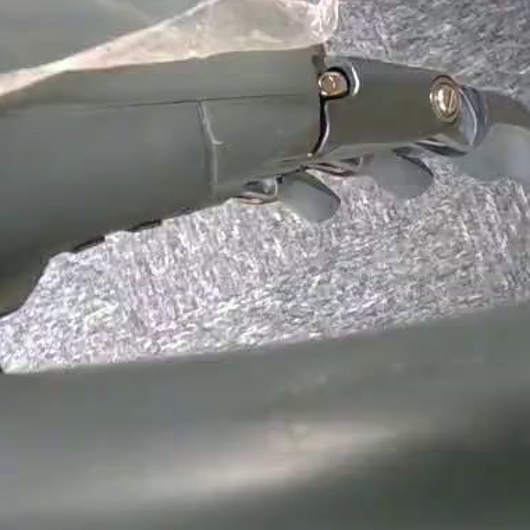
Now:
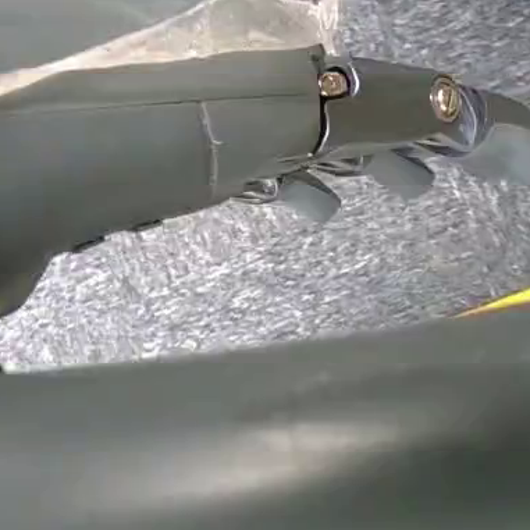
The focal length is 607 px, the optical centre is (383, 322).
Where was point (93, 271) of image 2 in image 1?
[101, 304]
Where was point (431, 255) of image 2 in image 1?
[440, 296]
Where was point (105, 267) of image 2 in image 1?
[113, 300]
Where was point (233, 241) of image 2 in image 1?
[241, 277]
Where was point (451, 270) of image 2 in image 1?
[459, 312]
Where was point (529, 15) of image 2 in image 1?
out of view
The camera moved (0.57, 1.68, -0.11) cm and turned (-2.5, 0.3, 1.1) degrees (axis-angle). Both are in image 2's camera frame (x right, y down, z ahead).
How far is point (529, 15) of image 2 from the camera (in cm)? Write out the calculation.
Same point in image 1: out of view, so can't triangulate
Depth by eye ≈ 64.2 cm
